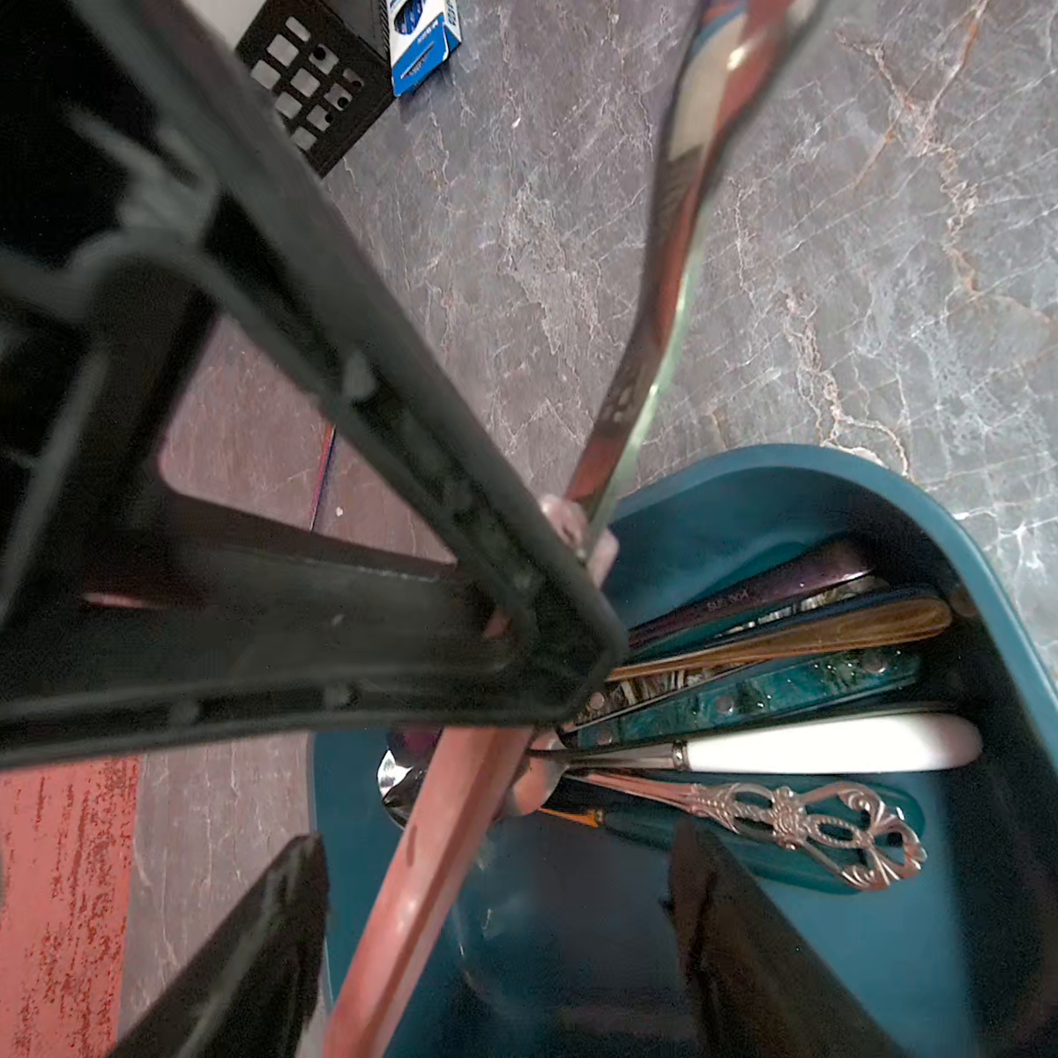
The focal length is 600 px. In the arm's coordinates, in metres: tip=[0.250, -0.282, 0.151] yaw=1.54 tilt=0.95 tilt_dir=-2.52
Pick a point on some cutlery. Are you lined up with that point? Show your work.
Cutlery: pixel (826, 743)
Spot straight below the gripper: (501, 862)
Error right in the image ≈ 0.022 m
Error up in the image ≈ 0.009 m
Image right, in the arm's axes = (cos(yaw), sin(yaw)) = (cos(1.54), sin(1.54)) = (0.031, 1.000)
Image up, in the arm's axes = (-sin(yaw), cos(yaw)) = (-1.000, 0.031)
Move = error right × image right + error up × image up = 0.022 × (0.031, 1.000) + 0.009 × (-1.000, 0.031) = (-0.008, 0.022) m
Goal = tip + move = (0.250, -0.282) + (-0.008, 0.022) = (0.242, -0.260) m
Distance to move = √((-0.008)² + 0.022²) = 0.023 m
Lined up (within 0.02 m)? 0.023 ≥ 0.02, so no
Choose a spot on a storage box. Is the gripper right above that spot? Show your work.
Storage box: pixel (742, 512)
Spot straight below the gripper: (501, 862)
Error right in the image ≈ 0.010 m
Error up in the image ≈ 0.073 m
Image right, in the arm's axes = (cos(yaw), sin(yaw)) = (cos(1.54), sin(1.54)) = (0.031, 1.000)
Image up, in the arm's axes = (-sin(yaw), cos(yaw)) = (-1.000, 0.031)
Move = error right × image right + error up × image up = 0.010 × (0.031, 1.000) + 0.073 × (-1.000, 0.031) = (-0.073, 0.012) m
Goal = tip + move = (0.250, -0.282) + (-0.073, 0.012) = (0.177, -0.270) m
Distance to move = √((-0.073)² + 0.012²) = 0.074 m
Lined up (within 0.02 m)? 0.074 ≥ 0.02, so no
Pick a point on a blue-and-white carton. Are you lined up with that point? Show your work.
Blue-and-white carton: pixel (427, 40)
Spot straight below the gripper: (501, 862)
Error right in the image ≈ -0.153 m
Error up in the image ≈ 0.381 m
Image right, in the arm's axes = (cos(yaw), sin(yaw)) = (cos(1.54), sin(1.54)) = (0.031, 1.000)
Image up, in the arm's axes = (-sin(yaw), cos(yaw)) = (-1.000, 0.031)
Move = error right × image right + error up × image up = -0.153 × (0.031, 1.000) + 0.381 × (-1.000, 0.031) = (-0.386, -0.141) m
Goal = tip + move = (0.250, -0.282) + (-0.386, -0.141) = (-0.136, -0.423) m
Distance to move = √((-0.386)² + (-0.141)²) = 0.411 m
Lined up (within 0.02 m)? 0.411 ≥ 0.02, so no
